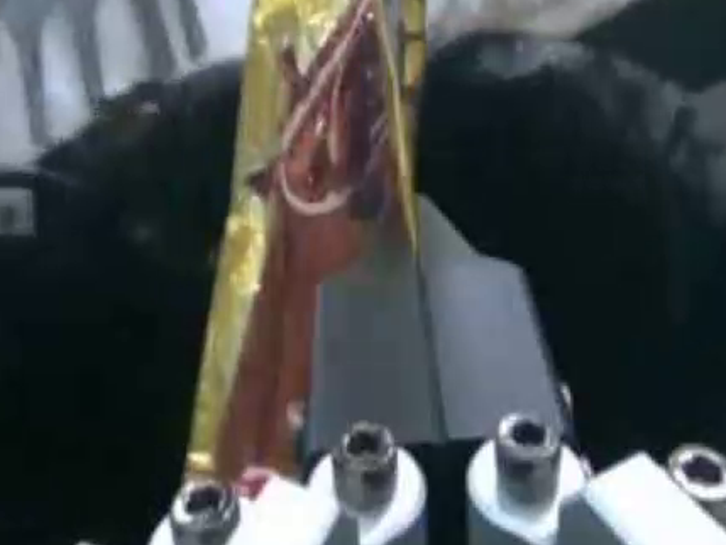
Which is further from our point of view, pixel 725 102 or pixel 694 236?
pixel 725 102

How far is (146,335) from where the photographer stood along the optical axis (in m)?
0.272

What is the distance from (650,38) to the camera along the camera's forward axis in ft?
3.646

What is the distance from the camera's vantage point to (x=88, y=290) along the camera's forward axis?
263 millimetres

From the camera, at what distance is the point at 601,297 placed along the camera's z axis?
0.768ft

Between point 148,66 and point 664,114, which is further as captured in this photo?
point 148,66

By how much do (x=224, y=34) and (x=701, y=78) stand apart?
0.762m

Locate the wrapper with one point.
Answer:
(332, 43)

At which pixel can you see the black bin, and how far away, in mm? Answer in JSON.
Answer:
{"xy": [654, 232], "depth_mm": 219}

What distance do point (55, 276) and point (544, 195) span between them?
0.490 feet

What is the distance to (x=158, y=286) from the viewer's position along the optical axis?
0.272 m

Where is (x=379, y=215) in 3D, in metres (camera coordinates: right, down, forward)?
(0.003, -0.008, 0.148)

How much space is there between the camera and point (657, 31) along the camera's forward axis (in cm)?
111.5

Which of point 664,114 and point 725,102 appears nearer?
point 664,114

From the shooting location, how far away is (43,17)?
674mm

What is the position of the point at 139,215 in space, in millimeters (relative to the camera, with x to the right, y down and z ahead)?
(-72, -14, 268)

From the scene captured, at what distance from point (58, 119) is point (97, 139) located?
0.444 metres

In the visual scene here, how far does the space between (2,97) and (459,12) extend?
0.463m

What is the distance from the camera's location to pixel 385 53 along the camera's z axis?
152mm
